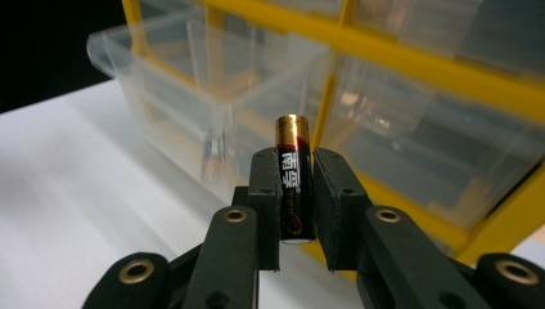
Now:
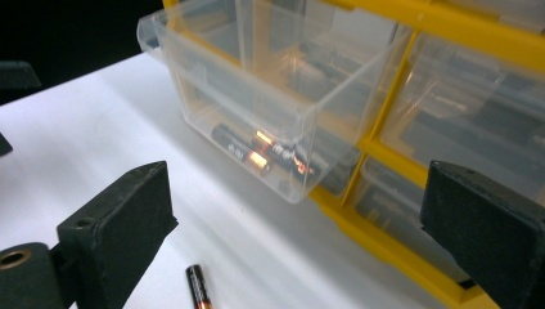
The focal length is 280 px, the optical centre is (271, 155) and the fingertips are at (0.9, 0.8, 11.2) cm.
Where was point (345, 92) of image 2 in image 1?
[268, 96]
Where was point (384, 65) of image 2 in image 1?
[308, 77]
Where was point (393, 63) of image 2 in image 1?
[317, 77]
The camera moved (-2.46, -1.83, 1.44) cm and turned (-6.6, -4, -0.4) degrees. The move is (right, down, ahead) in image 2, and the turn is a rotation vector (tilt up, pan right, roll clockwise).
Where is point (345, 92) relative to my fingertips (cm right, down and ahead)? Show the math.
Match in image 1: (268, 96)
Lens distortion: small
With the camera's turn undone = (268, 96) rotated by (6.6, 4, 0.4) degrees = (288, 61)
Disparity in x = 288 - 345 = -57 px
Pixels from centre = 288 - 271 = 17 px
Depth = (focal length * move right - pixels from centre * move ahead) / disparity = (280 * (-2.46) - 17 * 1.44) / (-57) = (-688.8 - 24.48) / (-57) = -713.28 / (-57) = 12.5 cm
Right of the camera = (x - centre x) * depth / focal length = (345 - 271) * 12.5 / 280 = 3.3 cm
Down from the camera = (y - centre y) * depth / focal length = (92 - 155) * 12.5 / 280 = -2.8 cm
From the fingertips = (right, down, depth) - fingertips = (3.3, -2.8, 12.5) - (0.9, 0.8, 11.2) = (2.4, -3.6, 1.3) cm
Between the fingers? no
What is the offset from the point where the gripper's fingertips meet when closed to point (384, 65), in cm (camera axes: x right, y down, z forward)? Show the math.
Match in image 1: (308, 77)
Lens distortion: small
With the camera's turn undone = (308, 77) rotated by (6.6, 4, 0.4) degrees = (331, 40)
Disparity in x = 331 - 384 = -53 px
Pixels from centre = 331 - 271 = 60 px
Depth = (focal length * move right - pixels from centre * move ahead) / disparity = (280 * (-2.46) - 60 * 1.44) / (-53) = (-688.8 - 86.4) / (-53) = -775.2 / (-53) = 14.6 cm
Right of the camera = (x - centre x) * depth / focal length = (384 - 271) * 14.6 / 280 = 5.9 cm
Down from the camera = (y - centre y) * depth / focal length = (65 - 155) * 14.6 / 280 = -4.7 cm
From the fingertips = (right, down, depth) - fingertips = (5.9, -4.7, 14.6) - (0.9, 0.8, 11.2) = (5.0, -5.5, 3.4) cm
Between the fingers? no
